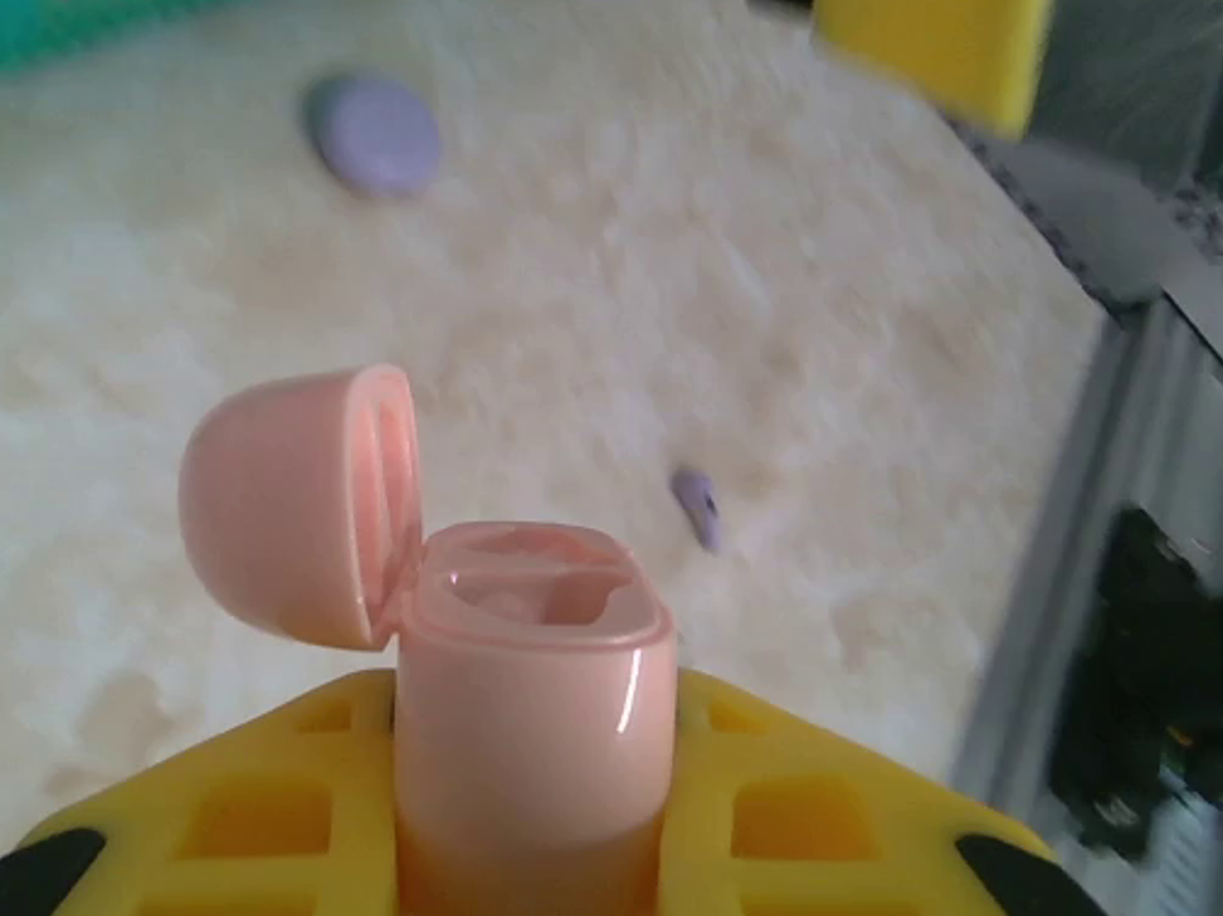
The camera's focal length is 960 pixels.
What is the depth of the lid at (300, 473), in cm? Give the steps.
True size ≈ 2.1 cm
Edge pixels: (300, 381), (300, 639)
Size in the image = 639 - 381 = 258 px
Depth = focal length * true size / size in the image = 960 * 2.1 / 258 = 7.8 cm
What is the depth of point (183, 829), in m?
0.069
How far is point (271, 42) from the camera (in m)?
0.386
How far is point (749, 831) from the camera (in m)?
0.070
